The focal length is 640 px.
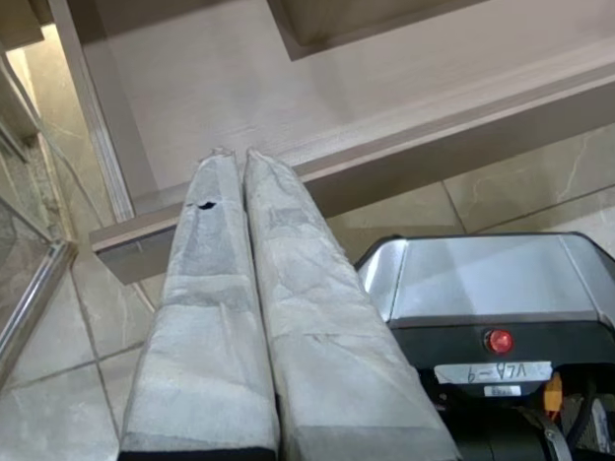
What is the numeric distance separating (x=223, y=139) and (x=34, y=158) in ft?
1.09

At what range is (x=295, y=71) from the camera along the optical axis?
2.351ft

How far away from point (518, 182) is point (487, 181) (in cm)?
5.0

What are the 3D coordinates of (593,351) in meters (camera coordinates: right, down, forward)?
(0.287, 0.124, 0.730)

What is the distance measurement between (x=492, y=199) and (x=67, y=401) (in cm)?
67.5

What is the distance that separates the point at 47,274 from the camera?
81.3cm

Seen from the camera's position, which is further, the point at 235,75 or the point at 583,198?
the point at 583,198

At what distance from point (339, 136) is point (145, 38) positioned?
0.24m

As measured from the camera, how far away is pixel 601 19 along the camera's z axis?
0.81m

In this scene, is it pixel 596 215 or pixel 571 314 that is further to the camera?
pixel 596 215

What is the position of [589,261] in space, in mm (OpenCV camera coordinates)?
(293, 33, 751)

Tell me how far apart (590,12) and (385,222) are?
35.9cm

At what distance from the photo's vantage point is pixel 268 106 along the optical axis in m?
0.70

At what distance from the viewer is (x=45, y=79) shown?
895 millimetres

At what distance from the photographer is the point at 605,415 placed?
784 mm

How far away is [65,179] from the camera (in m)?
0.87

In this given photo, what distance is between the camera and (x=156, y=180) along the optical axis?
2.162ft

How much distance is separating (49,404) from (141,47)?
1.589 feet

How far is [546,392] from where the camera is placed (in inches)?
30.51

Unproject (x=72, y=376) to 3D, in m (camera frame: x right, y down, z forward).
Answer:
(-0.320, 0.201, 0.817)

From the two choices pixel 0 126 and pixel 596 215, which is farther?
pixel 596 215
